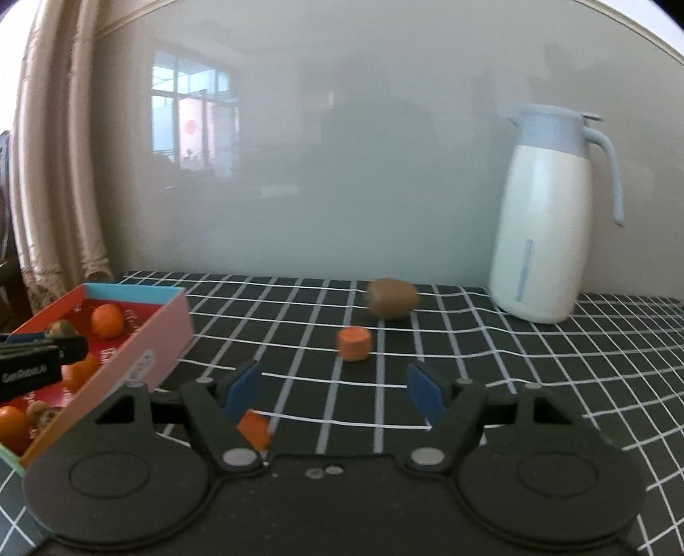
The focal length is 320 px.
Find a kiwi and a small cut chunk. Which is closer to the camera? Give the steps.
Kiwi: at (393, 298), depth: about 34.0 cm
Small cut chunk: at (353, 343), depth: about 28.5 cm
Comparison: 28.5 < 34.0
Closer to the camera: small cut chunk
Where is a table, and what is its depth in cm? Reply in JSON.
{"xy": [556, 364], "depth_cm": 26.8}
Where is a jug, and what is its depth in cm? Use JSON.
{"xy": [543, 240], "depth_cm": 30.3}
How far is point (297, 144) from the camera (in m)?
0.429
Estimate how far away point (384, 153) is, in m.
0.416
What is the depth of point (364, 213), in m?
0.452
